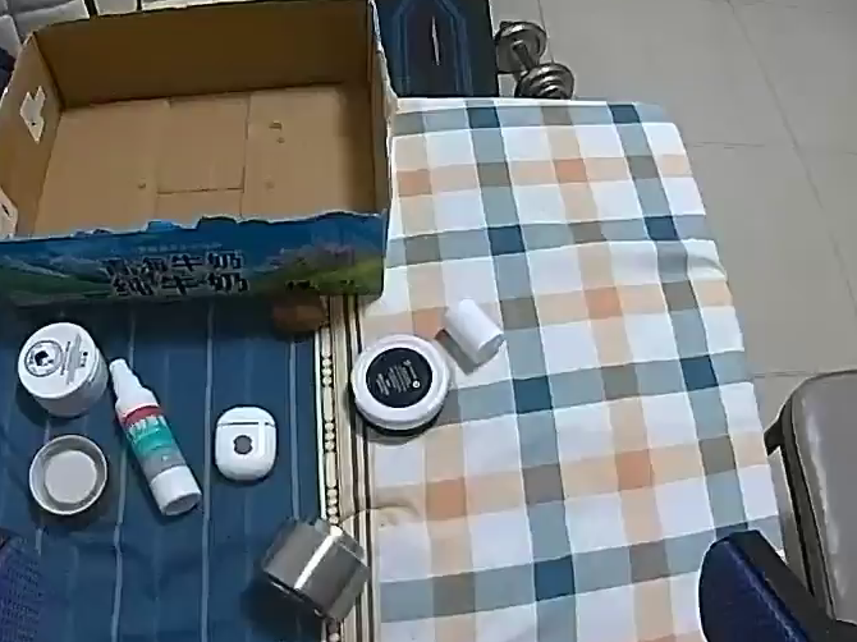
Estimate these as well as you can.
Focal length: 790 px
<question>Vertically in the frame, which direction is the small white bottle from the checked cloth at (567, 462): down or up?</question>
<answer>up</answer>
<question>Is the steel cup under 14 cm across? Return a boolean.</question>
<answer>true</answer>
<question>The black-topped round tin at (400, 384) is fixed in place; which horizontal direction should the checked cloth at (567, 462) be shifted to reach it?</question>
<answer>left</answer>
<question>For a robot that picked up the steel cup, which way would it carry it to reach the small white bottle, left or right in the frame?</question>
<answer>right</answer>
